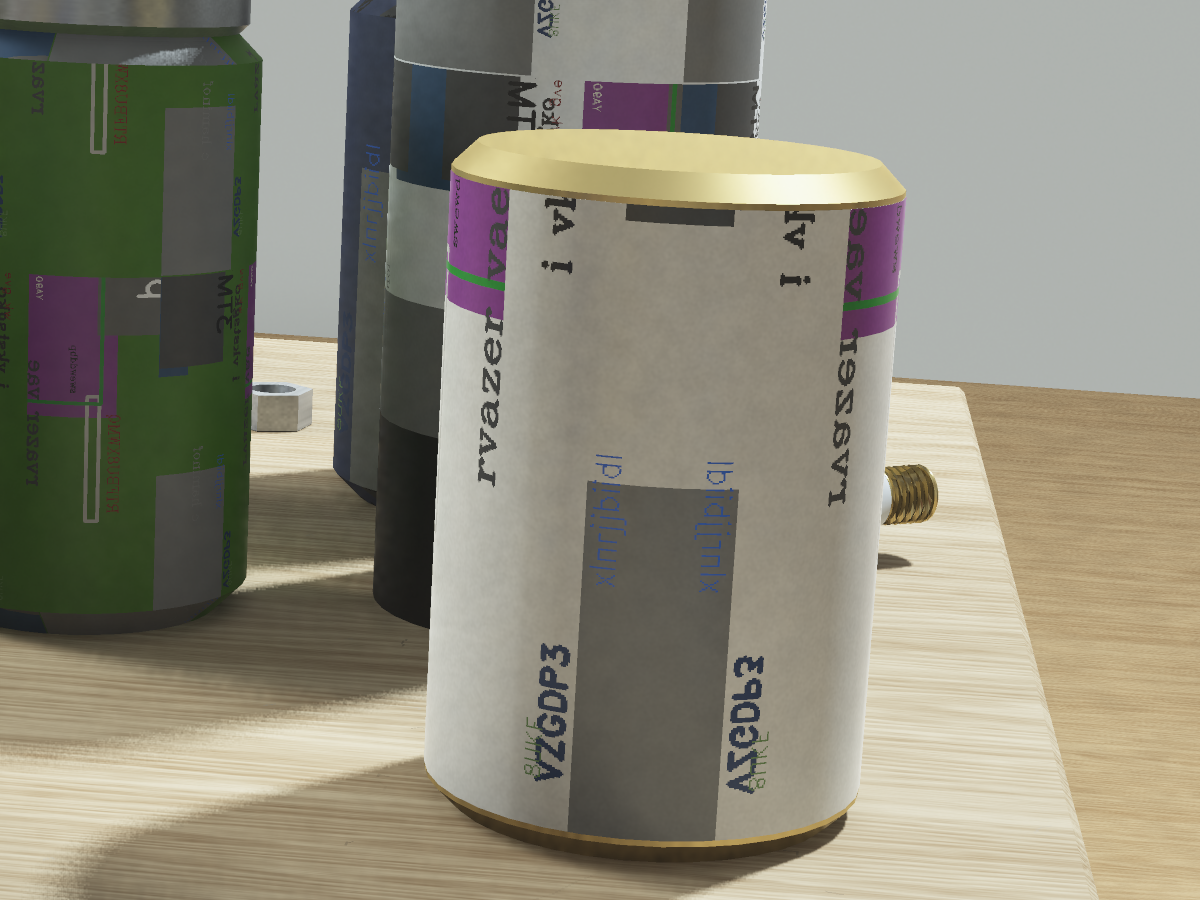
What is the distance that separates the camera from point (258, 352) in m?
0.87

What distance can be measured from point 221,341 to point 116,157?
0.04m

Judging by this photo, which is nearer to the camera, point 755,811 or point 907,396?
point 755,811

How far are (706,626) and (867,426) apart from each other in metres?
0.04

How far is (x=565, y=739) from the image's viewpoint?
17.08 inches

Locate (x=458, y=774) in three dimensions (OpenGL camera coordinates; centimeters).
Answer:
(-2.3, -5.3, -44.9)

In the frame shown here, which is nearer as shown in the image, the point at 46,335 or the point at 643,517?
the point at 643,517

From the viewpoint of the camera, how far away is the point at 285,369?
2.771 ft

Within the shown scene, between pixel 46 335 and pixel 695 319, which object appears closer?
pixel 695 319

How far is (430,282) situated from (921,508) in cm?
14.9

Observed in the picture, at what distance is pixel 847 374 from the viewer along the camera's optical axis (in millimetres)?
432

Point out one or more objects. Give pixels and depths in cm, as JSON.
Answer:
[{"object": "nut", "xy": [280, 407], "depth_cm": 75.0}]

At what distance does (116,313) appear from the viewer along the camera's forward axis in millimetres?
530

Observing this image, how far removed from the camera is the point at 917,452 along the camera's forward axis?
774 millimetres

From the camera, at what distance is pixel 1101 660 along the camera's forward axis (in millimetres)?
3231

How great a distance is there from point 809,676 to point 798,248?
0.07 meters

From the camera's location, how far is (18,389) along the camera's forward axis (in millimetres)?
532

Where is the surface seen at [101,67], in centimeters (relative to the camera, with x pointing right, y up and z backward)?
(-9.4, 7.2, -51.9)
